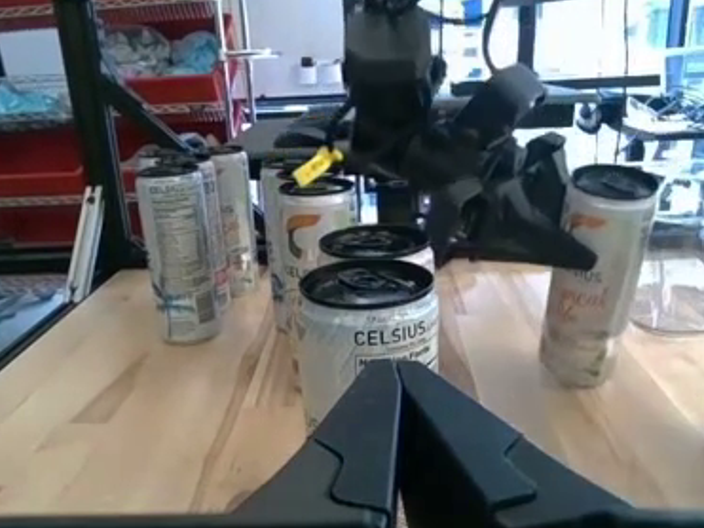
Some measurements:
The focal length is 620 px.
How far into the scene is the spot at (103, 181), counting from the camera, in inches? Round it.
29
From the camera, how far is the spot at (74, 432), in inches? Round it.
17
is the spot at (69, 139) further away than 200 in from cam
No
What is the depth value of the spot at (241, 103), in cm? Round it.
302
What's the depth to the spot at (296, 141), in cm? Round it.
130
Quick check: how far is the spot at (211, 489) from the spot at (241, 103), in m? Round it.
2.84
